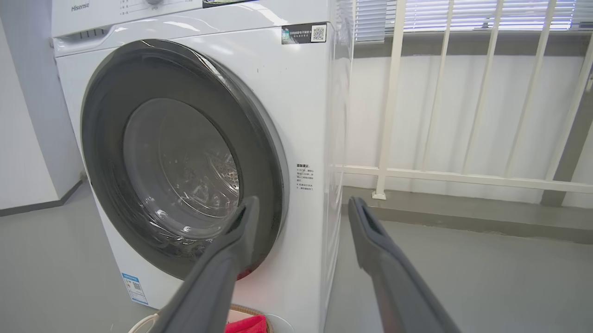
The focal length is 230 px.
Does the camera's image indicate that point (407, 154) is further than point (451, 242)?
Yes

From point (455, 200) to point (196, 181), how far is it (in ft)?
4.072

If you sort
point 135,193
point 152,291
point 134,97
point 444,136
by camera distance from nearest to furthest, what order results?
1. point 134,97
2. point 135,193
3. point 152,291
4. point 444,136

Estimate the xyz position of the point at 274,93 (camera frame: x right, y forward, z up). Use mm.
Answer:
(-28, 358, 115)

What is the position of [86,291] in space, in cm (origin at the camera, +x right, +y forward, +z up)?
(-69.5, 73.6, -42.2)

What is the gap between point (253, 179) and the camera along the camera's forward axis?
37.7 cm

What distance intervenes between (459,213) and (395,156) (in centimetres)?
39.5

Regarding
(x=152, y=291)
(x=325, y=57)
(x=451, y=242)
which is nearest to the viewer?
(x=325, y=57)

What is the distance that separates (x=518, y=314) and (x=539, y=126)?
871mm

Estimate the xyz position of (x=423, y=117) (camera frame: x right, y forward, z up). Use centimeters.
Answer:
(64.0, 109.3, 23.9)

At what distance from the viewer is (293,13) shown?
322 millimetres

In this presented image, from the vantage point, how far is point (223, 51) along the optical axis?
1.194 feet

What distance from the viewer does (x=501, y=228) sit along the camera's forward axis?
38.39 inches

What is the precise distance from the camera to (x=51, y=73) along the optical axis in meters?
1.155

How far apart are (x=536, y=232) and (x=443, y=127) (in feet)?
1.996

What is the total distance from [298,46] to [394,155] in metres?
1.007

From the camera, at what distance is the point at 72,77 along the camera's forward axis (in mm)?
465

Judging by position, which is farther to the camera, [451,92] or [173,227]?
[451,92]

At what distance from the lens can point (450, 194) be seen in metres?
1.197

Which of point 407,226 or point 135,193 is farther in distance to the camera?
point 407,226

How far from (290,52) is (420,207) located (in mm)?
1056

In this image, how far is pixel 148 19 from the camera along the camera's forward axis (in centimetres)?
39.5

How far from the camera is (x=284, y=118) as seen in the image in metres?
0.365
